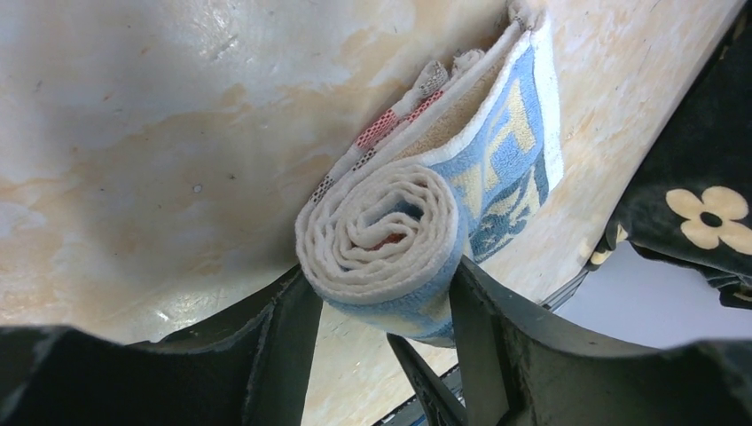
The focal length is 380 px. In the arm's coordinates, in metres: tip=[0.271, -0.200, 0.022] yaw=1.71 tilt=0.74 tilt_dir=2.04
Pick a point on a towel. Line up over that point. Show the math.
Towel: pixel (440, 182)
Spot straight below the gripper: (382, 262)
Offset right in the image ≈ 0.007 m
Offset up in the image ≈ 0.042 m
Image right, in the arm's axes = (cos(yaw), sin(yaw)) = (cos(1.71), sin(1.71)) = (-0.139, 0.990)
Image up, in the arm's axes = (-sin(yaw), cos(yaw)) = (-0.990, -0.139)
Move = offset right · image right + offset up · image up = 0.007 · (-0.139, 0.990) + 0.042 · (-0.990, -0.139) = (-0.043, 0.001) m
Target = tip + move = (0.271, -0.200) + (-0.043, 0.001) = (0.228, -0.199) m
Distance to move = √((-0.043)² + 0.001²) = 0.043 m
Lined up to begin with (within 0.02 m)? 0.043 ≥ 0.02, so no
